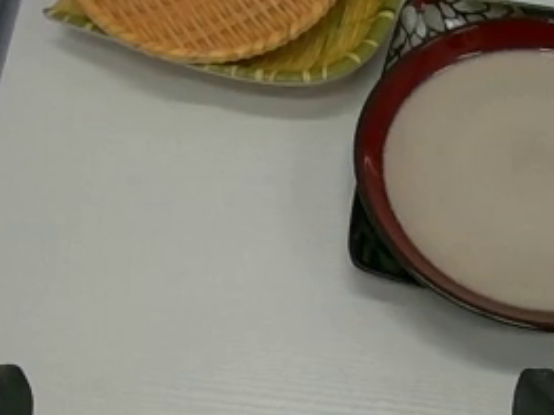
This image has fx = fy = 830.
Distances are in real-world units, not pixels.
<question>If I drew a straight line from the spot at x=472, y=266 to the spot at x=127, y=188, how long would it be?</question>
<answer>20.8 cm.</answer>
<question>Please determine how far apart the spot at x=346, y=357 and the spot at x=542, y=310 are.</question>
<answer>10.5 cm.</answer>
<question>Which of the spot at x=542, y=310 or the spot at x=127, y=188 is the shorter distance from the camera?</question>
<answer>The spot at x=542, y=310.</answer>
